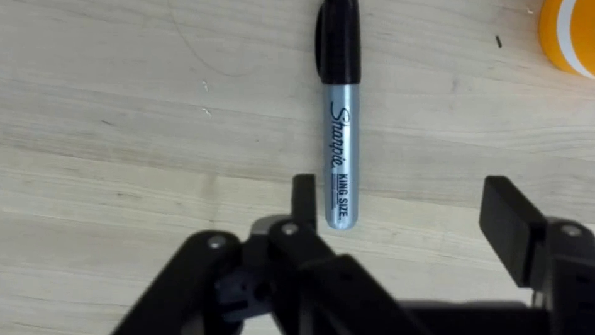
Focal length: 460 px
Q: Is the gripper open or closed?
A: The gripper is open.
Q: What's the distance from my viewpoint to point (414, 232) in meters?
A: 0.304 metres.
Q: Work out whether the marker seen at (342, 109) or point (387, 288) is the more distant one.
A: Farther: point (387, 288)
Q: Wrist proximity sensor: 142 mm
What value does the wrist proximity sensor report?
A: The wrist proximity sensor reports 142 mm.
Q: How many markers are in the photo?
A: There is one marker in the photo.
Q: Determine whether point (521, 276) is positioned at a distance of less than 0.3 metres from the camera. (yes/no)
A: Yes.
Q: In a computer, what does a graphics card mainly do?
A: A graphics card mainly produces the images that are shown on the screen.
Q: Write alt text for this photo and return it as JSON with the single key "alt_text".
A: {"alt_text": "A silver Sharpie King Size marker with a black cap on a pale wooden surface, with black gripper fingers in the foreground and an orange object at the top right."}
